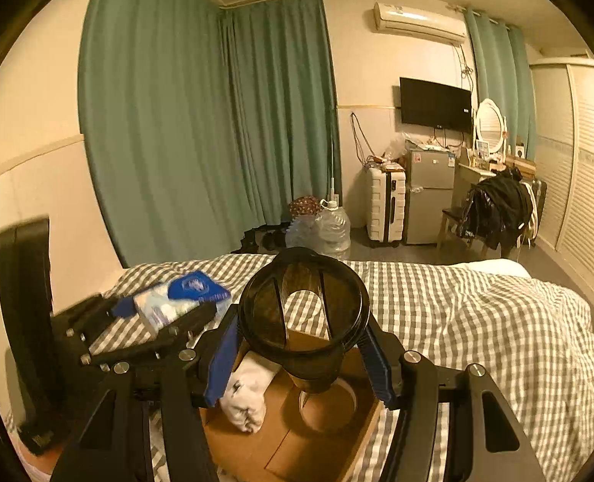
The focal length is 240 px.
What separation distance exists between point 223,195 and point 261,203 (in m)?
0.58

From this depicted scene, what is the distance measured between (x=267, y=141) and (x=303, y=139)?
33.8 cm

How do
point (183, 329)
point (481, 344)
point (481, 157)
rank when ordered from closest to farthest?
point (183, 329), point (481, 344), point (481, 157)

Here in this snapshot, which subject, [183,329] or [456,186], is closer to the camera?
[183,329]

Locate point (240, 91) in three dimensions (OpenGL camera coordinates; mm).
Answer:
(-527, 1394, -1827)

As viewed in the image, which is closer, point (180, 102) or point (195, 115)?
point (180, 102)

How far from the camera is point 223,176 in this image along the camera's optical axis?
1790 millimetres

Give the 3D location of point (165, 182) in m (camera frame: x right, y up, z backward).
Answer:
(-0.705, 0.319, -1.094)

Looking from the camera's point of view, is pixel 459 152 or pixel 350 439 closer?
pixel 350 439

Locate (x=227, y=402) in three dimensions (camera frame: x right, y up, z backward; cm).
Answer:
(-8.7, -19.8, -23.2)

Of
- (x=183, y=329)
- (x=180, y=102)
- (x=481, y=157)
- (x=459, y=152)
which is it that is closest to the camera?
(x=183, y=329)

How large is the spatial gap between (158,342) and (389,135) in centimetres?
217.4

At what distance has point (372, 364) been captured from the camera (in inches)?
3.31

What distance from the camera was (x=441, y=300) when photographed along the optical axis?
13.87 inches

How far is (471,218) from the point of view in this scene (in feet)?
3.35

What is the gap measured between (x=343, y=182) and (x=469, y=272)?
1817mm

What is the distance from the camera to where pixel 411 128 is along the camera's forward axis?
174.8cm

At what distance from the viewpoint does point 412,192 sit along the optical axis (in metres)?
1.64

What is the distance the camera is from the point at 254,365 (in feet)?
1.00

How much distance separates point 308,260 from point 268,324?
0.04m

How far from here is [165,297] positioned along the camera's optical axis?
16.7cm

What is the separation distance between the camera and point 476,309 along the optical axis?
0.30m

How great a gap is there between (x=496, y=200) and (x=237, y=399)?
1346 mm
